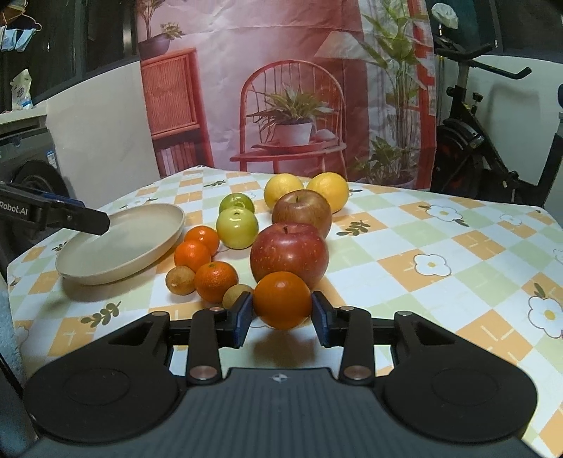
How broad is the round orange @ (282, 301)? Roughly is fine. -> It's about 3 cm across.
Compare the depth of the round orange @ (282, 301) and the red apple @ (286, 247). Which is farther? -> Looks like the red apple.
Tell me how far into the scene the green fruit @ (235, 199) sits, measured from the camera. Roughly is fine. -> The green fruit @ (235, 199) sits about 32 cm away.
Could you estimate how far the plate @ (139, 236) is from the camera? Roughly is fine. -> 34 cm, roughly.
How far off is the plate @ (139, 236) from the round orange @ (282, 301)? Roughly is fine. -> Somewhere around 29 cm.
